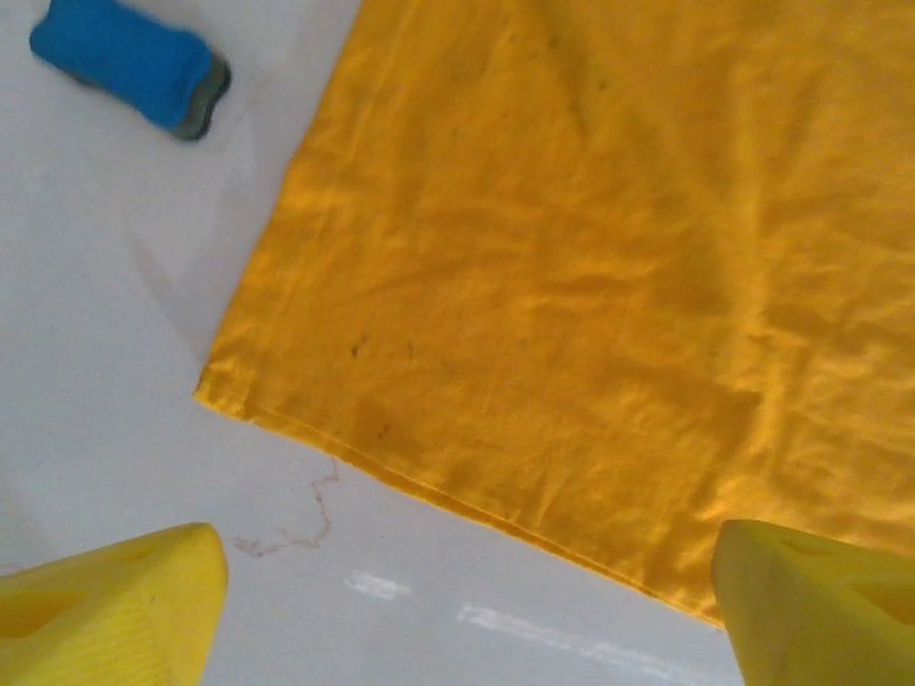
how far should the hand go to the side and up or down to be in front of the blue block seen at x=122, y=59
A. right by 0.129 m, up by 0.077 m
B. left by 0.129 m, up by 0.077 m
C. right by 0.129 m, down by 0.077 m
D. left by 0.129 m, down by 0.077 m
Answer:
B
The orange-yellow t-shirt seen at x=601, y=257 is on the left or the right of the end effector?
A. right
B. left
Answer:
A
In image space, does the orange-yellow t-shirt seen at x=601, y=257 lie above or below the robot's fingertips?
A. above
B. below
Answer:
A
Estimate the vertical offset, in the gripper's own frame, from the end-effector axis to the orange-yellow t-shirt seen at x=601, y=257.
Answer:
Up by 0.009 m
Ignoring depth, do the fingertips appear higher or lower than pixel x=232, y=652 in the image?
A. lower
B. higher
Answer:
B
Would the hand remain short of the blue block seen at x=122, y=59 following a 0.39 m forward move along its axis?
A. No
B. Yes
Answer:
A
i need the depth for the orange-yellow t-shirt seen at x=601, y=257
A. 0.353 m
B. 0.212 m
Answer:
B
